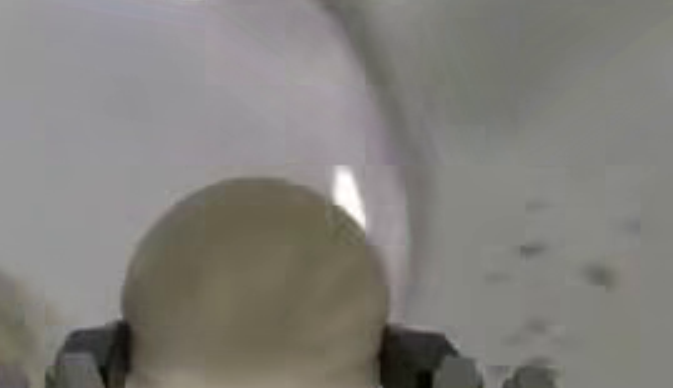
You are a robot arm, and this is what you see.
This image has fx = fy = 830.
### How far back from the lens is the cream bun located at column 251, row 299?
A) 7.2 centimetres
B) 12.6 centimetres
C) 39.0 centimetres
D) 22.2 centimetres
D)

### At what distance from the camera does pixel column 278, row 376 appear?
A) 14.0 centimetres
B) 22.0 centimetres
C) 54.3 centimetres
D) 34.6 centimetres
B)

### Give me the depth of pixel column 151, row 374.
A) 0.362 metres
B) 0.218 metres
B)

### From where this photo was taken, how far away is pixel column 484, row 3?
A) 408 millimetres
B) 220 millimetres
A)

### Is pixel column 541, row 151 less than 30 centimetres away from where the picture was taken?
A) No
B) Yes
A)

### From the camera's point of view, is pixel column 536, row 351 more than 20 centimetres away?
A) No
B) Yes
B)

